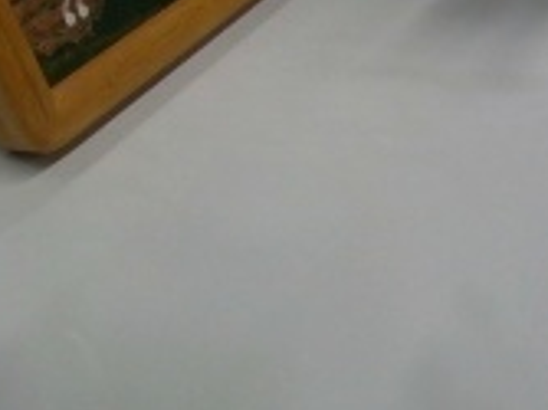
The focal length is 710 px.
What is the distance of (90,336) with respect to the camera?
157 mm

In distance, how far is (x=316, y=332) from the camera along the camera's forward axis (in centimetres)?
16.5

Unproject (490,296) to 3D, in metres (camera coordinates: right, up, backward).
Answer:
(0.053, -0.023, -0.178)

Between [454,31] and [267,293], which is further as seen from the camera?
[454,31]

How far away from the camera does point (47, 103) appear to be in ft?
0.610

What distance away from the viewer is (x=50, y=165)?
0.644ft

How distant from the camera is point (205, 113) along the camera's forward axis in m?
0.220

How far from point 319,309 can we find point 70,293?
0.059 metres

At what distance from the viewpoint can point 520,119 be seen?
0.764 feet

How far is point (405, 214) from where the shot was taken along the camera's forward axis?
0.196 metres

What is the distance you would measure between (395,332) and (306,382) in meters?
0.026

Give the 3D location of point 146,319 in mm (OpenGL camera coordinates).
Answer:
(-30, -27, -162)

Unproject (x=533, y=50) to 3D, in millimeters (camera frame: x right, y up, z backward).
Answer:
(93, 56, -264)

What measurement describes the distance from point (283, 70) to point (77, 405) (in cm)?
13.6

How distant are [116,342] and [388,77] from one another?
0.135 m

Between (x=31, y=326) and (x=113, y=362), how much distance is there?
21 mm

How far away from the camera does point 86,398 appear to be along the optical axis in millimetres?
146

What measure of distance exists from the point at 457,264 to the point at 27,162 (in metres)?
0.119

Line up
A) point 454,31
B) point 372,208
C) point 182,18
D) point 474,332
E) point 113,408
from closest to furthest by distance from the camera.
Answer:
1. point 113,408
2. point 474,332
3. point 372,208
4. point 182,18
5. point 454,31

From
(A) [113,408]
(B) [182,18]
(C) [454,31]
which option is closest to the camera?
(A) [113,408]

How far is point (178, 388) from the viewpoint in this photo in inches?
5.92

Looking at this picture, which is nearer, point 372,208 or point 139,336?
point 139,336

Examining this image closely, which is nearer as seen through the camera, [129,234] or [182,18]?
[129,234]
